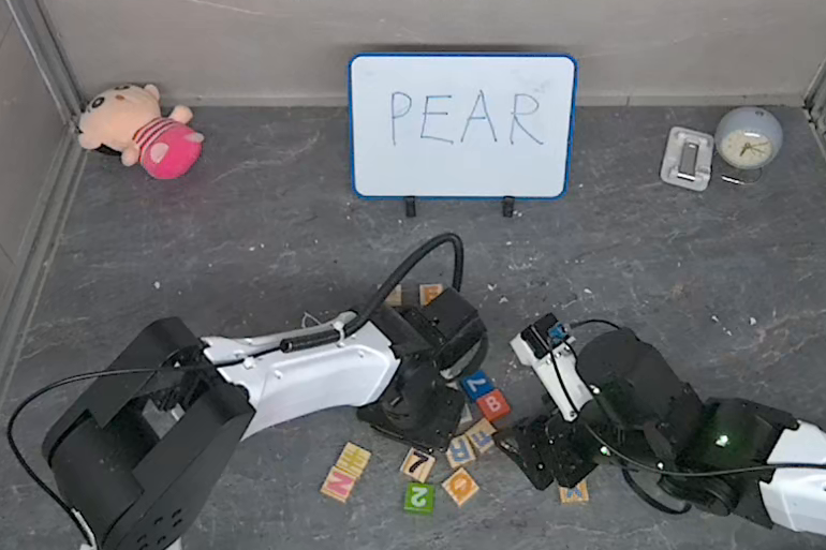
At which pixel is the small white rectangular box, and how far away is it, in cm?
(687, 159), 114.4 cm
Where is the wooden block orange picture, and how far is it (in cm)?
(461, 486), 85.1 cm
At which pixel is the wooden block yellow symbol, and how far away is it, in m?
(352, 458), 0.867 m
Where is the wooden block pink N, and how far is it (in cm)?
(338, 486), 85.5 cm
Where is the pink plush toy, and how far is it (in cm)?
(132, 119), 112.1 cm
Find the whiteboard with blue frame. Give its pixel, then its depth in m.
(473, 124), 1.048 m
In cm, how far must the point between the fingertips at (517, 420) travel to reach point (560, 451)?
10.6
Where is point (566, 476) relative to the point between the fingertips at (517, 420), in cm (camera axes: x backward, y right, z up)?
10.4, 3.1, -1.8
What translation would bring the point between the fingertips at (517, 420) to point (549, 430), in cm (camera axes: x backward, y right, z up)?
10.6, 1.5, 2.5
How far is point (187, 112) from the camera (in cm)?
115.8
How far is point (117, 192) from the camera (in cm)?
112.6
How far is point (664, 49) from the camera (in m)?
1.20
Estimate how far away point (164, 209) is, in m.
1.11
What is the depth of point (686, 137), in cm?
117.2
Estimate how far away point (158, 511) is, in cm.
46.4
